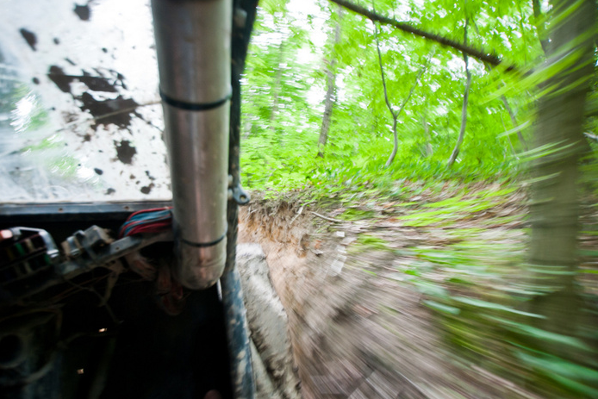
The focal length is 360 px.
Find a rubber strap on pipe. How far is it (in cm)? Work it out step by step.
Pixel: (193, 104)
Edge pixels: (161, 99), (229, 100)
Size in pixels = sqrt((229 - 161)**2 + (100 - 99)**2) = 68 px
Real size ~ 9.4 cm
Distance from the camera = focal length * real size / size in pixels = 360 * 9.4 / 68 = 49.8 cm
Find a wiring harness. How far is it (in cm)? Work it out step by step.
Pixel: (147, 221)
Edge pixels: (120, 229), (171, 215)
Size in pixels = sqrt((171 - 120)**2 + (229 - 215)**2) = 53 px
Real size ~ 10.5 cm
Distance from the camera = focal length * real size / size in pixels = 360 * 10.5 / 53 = 71.3 cm
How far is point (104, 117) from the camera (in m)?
0.798
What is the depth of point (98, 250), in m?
0.688
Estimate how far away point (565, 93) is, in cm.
52.5
